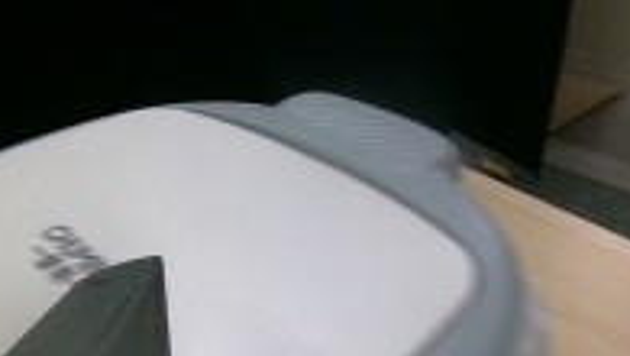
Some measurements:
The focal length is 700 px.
how much farther pixel (592, 118) is than pixel (392, 121):
196.7 cm.
extra depth of pixel (205, 257) over pixel (499, 354):
3.2 cm.
larger camera distance pixel (596, 14) or pixel (447, 231):
Pixel (596, 14).
measured depth of pixel (363, 341):
14.4 cm.
pixel (447, 231) distance from pixel (592, 118):
219.4 cm.
